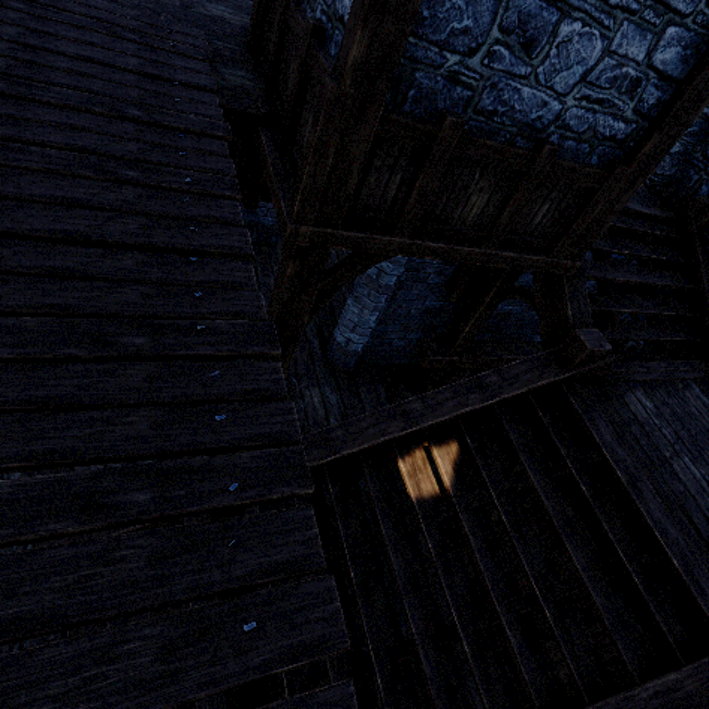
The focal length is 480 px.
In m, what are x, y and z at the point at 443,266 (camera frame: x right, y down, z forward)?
(1.38, -1.32, 7.15)

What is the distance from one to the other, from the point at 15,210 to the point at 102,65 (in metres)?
2.13

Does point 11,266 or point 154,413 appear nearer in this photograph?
point 154,413

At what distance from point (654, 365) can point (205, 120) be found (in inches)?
236

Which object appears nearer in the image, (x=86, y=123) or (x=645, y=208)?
(x=86, y=123)

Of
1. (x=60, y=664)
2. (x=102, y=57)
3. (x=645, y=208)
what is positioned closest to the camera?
(x=60, y=664)

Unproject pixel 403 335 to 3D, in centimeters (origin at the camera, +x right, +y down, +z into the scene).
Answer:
(88, -32, 824)

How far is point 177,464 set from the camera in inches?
81.6

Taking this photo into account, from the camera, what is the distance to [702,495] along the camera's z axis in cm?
482

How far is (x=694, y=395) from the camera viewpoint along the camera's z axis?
19.9 feet

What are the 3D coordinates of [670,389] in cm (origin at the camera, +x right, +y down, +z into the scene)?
(418, 47, 598)

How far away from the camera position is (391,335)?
8.15 m

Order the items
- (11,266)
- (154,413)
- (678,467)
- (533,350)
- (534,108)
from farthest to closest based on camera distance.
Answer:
(533,350) > (678,467) > (534,108) > (11,266) > (154,413)

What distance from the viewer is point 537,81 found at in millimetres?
3588

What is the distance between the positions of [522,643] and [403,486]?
3.35 meters

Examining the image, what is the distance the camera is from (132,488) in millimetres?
1956

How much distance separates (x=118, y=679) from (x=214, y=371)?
1.27m

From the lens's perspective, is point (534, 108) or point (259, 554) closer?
point (259, 554)

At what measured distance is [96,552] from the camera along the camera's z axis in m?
1.78

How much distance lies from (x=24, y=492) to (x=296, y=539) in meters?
1.00

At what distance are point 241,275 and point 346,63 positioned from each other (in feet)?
5.06

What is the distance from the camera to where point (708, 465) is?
17.0ft

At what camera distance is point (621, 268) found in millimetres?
6371
